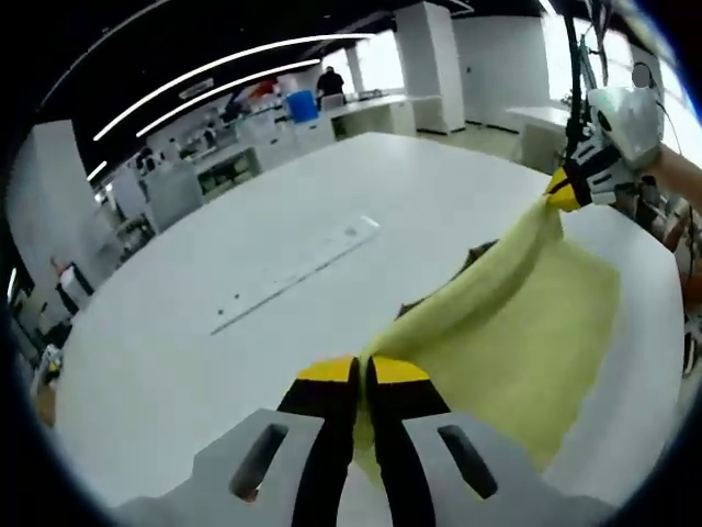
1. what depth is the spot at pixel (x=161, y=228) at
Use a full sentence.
The camera sees the spot at pixel (x=161, y=228) at a depth of 119.1 centimeters.
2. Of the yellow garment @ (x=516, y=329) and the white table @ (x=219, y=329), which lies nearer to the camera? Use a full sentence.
Between the yellow garment @ (x=516, y=329) and the white table @ (x=219, y=329), the one that comes first in depth is the yellow garment.
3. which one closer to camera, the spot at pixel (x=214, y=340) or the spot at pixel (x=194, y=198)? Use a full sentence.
Comparing how far the spot at pixel (x=214, y=340) and the spot at pixel (x=194, y=198) are from the camera, the nearer is the spot at pixel (x=214, y=340).
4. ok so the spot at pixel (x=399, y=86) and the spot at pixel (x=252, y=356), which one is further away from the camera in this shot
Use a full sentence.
Out of the spot at pixel (x=399, y=86) and the spot at pixel (x=252, y=356), the one further from the camera is the spot at pixel (x=399, y=86).
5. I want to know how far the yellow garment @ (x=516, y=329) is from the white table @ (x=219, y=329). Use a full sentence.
Measured point to point, the yellow garment @ (x=516, y=329) and the white table @ (x=219, y=329) are 33.7 centimeters apart.
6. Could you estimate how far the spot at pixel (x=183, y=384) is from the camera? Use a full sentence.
The camera is separated from the spot at pixel (x=183, y=384) by 19.5 centimeters.
